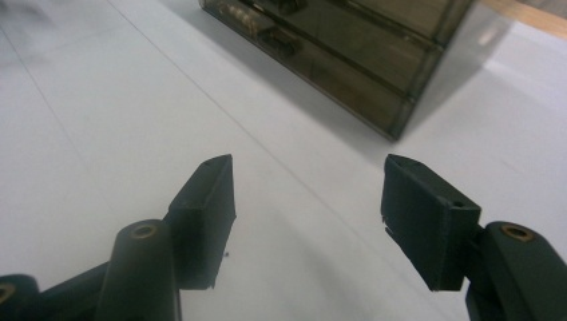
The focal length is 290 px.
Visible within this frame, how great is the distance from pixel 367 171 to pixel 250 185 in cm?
7.1

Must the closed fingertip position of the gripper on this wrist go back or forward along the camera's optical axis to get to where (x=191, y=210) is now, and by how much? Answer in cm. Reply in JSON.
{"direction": "back", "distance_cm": 4.4}

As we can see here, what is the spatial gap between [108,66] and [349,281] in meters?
0.236

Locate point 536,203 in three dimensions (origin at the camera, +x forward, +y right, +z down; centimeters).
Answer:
(17.0, 14.9, 2.6)

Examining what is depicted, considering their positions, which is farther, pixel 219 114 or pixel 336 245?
pixel 219 114

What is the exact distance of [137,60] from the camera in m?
0.236

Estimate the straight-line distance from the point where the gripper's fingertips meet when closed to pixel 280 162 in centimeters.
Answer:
7.0

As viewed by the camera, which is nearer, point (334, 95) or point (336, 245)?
point (336, 245)

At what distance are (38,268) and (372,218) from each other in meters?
0.172

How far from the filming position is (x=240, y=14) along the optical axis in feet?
0.798

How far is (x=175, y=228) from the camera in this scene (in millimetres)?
69

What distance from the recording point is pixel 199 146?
0.613ft

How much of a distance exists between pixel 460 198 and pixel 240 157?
0.132 metres

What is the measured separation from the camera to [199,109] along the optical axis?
0.206m

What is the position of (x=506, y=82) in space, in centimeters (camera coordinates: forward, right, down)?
(23.3, 18.0, -6.3)

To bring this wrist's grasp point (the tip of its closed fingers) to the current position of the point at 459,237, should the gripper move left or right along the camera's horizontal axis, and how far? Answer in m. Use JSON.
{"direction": "right", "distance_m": 0.034}

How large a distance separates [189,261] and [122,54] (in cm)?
23.2

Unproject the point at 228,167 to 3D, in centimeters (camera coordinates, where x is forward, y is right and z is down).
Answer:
(9.6, -1.8, 0.3)

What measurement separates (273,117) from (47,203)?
0.469 ft

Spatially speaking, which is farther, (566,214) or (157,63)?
(157,63)

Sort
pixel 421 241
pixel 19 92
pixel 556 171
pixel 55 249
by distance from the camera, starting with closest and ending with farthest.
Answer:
1. pixel 421 241
2. pixel 55 249
3. pixel 556 171
4. pixel 19 92

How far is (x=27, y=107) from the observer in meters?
0.203

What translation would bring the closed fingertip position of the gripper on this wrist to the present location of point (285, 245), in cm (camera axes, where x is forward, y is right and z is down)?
(3.8, -0.8, 3.8)

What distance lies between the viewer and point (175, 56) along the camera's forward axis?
24.0cm

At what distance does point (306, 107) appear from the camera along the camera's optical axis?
0.687ft

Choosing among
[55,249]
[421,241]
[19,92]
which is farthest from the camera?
[19,92]

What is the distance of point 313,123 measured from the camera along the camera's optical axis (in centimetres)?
20.0
